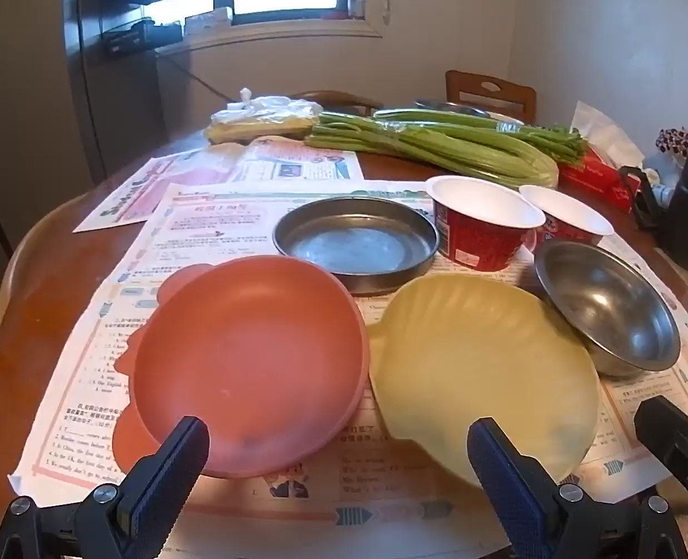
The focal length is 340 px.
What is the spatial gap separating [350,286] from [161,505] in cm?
18.7

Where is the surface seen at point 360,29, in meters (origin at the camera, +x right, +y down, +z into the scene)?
(0.070, -1.045, 1.152)

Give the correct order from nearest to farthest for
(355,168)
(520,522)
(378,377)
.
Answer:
(520,522) < (378,377) < (355,168)

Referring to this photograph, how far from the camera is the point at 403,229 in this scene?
1.070 ft

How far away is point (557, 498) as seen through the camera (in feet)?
0.189

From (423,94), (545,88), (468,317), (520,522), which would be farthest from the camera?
(423,94)

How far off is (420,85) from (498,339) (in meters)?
1.455

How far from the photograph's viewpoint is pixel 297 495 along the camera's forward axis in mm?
138

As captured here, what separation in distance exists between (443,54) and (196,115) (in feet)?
3.579

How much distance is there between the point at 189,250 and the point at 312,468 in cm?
22.9

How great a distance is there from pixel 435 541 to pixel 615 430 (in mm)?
146

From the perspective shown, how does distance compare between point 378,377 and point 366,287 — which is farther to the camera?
point 366,287

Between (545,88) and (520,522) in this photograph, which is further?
(545,88)

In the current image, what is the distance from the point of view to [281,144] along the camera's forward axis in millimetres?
536

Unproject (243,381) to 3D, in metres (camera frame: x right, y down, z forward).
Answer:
(-0.057, 0.057, 0.182)

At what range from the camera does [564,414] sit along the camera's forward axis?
157mm

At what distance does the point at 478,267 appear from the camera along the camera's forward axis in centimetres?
27.3

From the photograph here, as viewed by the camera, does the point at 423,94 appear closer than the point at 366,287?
No

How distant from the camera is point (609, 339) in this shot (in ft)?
0.729

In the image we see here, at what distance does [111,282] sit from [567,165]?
0.685 meters

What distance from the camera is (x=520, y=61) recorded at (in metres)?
1.175

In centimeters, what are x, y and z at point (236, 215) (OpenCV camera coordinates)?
(-11.2, -7.0, 34.7)

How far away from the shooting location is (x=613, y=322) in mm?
237
